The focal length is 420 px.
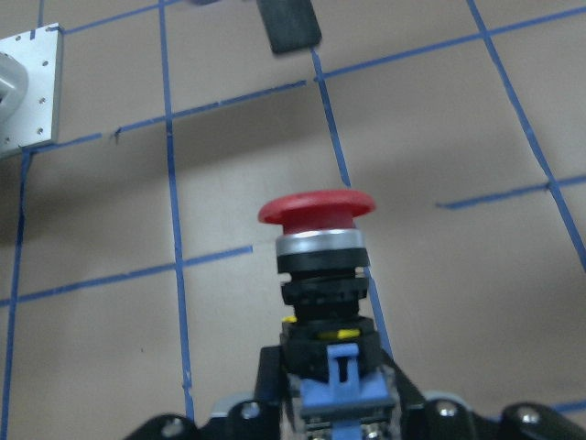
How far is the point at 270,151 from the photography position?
60.1 cm

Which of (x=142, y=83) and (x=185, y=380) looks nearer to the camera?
(x=185, y=380)

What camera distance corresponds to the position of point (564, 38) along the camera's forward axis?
57.6 cm

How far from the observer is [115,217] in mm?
611

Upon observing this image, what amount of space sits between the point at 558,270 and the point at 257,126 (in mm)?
428

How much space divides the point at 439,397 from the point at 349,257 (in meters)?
0.05

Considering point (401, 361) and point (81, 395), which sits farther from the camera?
point (81, 395)

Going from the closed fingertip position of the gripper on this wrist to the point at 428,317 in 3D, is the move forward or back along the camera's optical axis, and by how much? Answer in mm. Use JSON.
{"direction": "forward", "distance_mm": 325}

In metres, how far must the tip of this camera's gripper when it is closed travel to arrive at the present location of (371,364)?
0.04

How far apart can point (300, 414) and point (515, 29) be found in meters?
0.65

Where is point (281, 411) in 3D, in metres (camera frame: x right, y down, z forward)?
(-0.005, 0.053, 0.115)

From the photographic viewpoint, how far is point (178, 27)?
2.368ft

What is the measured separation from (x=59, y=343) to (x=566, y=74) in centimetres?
76.0

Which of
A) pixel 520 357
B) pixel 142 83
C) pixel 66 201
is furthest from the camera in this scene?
pixel 142 83

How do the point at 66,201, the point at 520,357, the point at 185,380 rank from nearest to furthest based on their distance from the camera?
the point at 520,357
the point at 185,380
the point at 66,201

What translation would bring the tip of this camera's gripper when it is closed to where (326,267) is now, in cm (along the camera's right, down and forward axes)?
(-0.2, -4.4, -2.5)

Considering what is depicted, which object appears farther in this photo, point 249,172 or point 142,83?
point 142,83

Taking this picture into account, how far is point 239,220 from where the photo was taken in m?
0.57

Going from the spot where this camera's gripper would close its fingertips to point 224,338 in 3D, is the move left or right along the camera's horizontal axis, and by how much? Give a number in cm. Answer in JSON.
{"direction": "left", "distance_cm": 10.1}

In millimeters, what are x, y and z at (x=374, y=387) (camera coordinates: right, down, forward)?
(23, 51, 126)

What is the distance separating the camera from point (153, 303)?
1.816ft

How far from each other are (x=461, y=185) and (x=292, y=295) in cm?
44.7

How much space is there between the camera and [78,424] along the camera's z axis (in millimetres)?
517

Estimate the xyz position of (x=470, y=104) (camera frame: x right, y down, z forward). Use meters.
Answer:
(0.230, -0.150, 0.567)

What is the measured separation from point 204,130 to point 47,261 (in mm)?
295

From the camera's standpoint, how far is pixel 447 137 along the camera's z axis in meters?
0.56

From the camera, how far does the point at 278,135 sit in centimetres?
60.8
